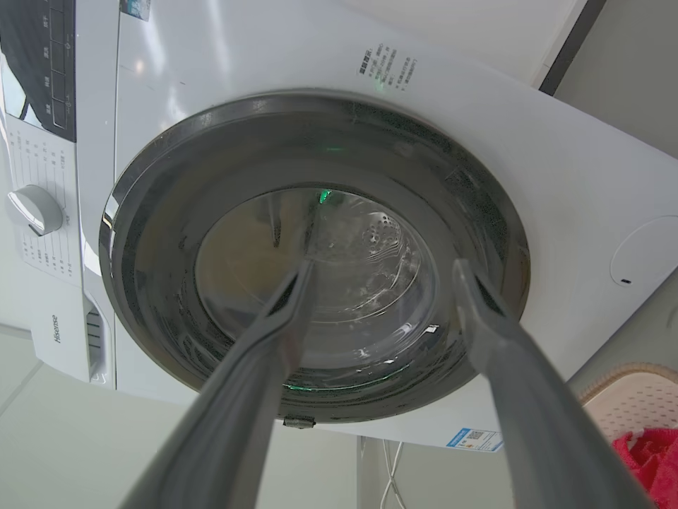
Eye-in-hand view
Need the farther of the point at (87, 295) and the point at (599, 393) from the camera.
point at (87, 295)
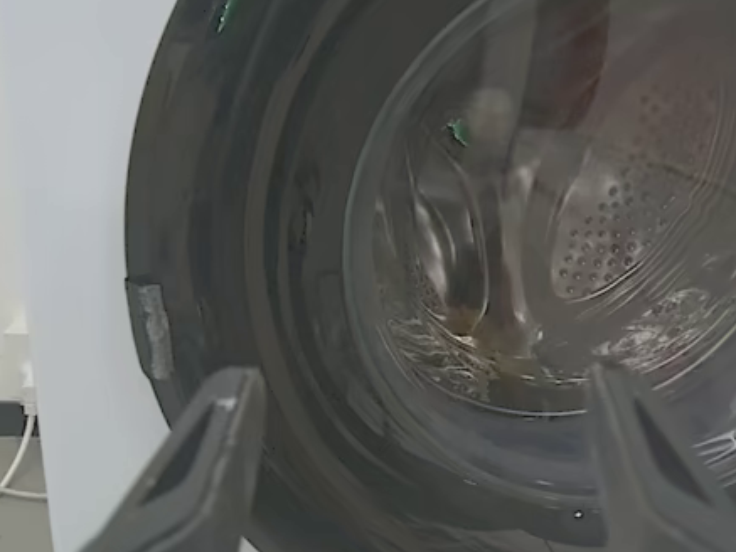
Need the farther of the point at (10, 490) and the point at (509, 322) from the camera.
point at (10, 490)
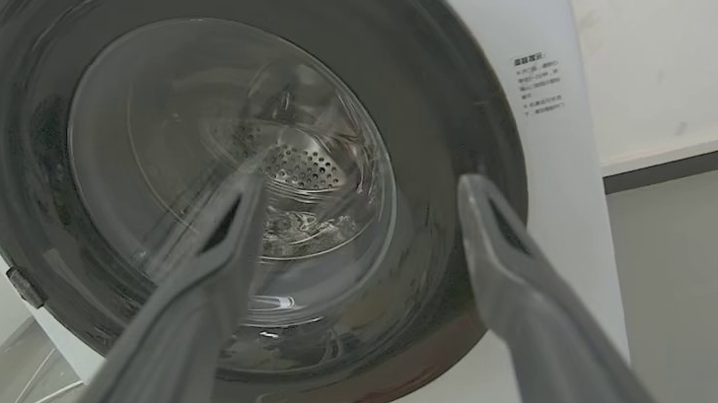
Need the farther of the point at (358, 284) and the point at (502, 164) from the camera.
point at (358, 284)
